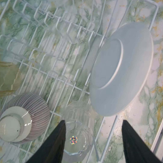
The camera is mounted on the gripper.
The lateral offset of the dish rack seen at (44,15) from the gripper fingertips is 143 mm to the left.
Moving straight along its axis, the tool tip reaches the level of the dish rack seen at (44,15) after 276 mm.
